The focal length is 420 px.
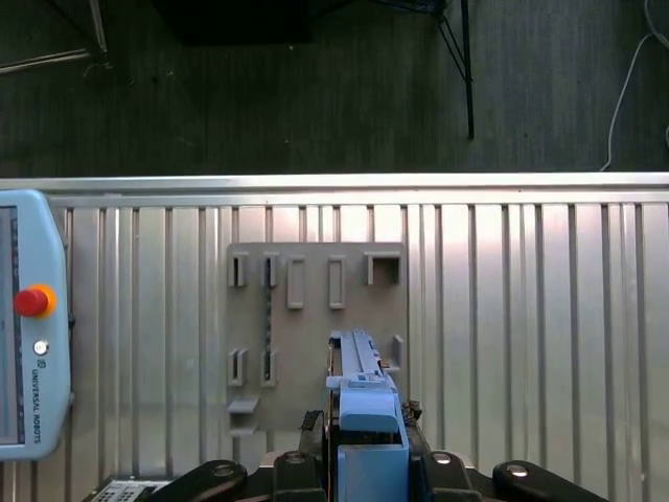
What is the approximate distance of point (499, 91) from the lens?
4.298 ft

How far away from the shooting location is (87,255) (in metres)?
0.484

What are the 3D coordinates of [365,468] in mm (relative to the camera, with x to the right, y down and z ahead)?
(10, 64, 124)

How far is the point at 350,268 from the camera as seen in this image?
473mm

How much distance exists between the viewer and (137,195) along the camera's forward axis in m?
0.490

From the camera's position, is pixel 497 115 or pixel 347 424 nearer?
pixel 347 424

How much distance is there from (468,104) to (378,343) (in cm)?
98.8

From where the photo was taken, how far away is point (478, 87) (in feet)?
4.298

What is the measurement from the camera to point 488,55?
131.3 cm

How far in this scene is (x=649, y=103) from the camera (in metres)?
1.316

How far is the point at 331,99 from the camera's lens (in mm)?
1313

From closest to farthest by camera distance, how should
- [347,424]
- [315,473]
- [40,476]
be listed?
[315,473] < [347,424] < [40,476]

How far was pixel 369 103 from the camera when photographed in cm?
131.1

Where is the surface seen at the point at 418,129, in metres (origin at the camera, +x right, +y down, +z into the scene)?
(0.270, -0.403, 1.307)

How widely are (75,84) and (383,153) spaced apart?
1014 mm

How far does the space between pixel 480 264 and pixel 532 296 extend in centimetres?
7.3

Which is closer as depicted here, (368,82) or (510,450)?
(510,450)

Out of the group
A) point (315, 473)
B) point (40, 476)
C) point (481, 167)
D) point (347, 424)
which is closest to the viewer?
point (315, 473)

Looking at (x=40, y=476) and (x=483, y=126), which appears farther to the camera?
(x=483, y=126)

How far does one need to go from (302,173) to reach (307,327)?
0.907m

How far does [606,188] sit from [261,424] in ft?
1.616

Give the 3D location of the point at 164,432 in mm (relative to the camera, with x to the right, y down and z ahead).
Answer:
(-196, 205, 479)

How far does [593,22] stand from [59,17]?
156.1 cm
